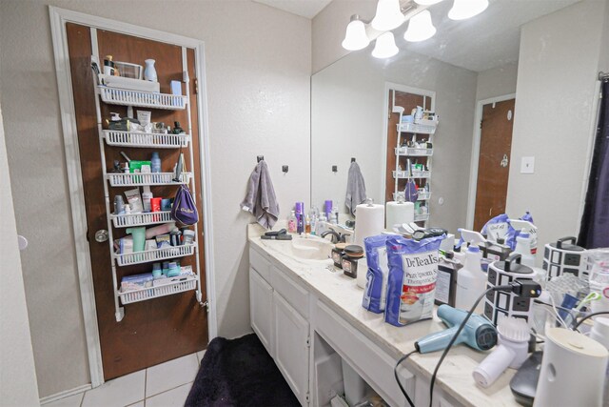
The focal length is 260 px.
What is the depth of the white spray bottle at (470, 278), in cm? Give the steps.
Opposite edges: (472, 245), (469, 310)
Actual span ≈ 22.7 cm
Apparent span = √((472 − 469)² + (310 − 245)²) = 65 px
Depth = focal length × actual span ÷ apparent span = 260 × 22.7 ÷ 65 = 90.8 cm
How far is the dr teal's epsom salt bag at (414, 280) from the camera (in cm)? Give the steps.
Opposite edges: (405, 237), (403, 326)
Actual span ≈ 28.8 cm
Apparent span = √((405 − 403)² + (326 − 237)²) = 89 px
Depth = focal length × actual span ÷ apparent span = 260 × 28.8 ÷ 89 = 84.1 cm
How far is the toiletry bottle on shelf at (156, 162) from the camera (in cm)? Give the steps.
Opposite edges: (156, 151), (155, 172)
Actual span ≈ 13.0 cm
Apparent span = √((156 − 155)² + (172 − 151)²) = 21 px
Depth = focal length × actual span ÷ apparent span = 260 × 13.0 ÷ 21 = 161.0 cm
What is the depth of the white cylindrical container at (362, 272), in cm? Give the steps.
Opposite edges: (362, 257), (361, 288)
Actual span ≈ 14.0 cm
Apparent span = √((362 − 361)² + (288 − 257)²) = 31 px
Depth = focal length × actual span ÷ apparent span = 260 × 14.0 ÷ 31 = 117.4 cm
